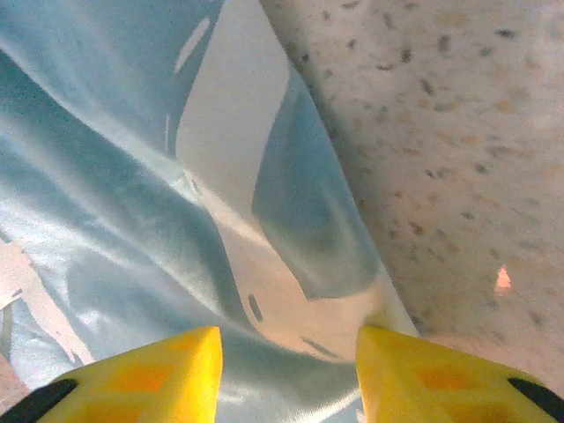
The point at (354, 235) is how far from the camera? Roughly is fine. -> about 8 cm
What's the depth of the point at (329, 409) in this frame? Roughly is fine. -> about 11 cm
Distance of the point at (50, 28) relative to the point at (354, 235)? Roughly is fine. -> about 9 cm
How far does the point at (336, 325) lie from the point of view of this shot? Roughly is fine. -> about 10 cm
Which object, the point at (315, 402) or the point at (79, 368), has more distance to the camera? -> the point at (315, 402)
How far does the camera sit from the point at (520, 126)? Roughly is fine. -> about 6 cm
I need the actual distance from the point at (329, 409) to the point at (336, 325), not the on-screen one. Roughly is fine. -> about 3 cm
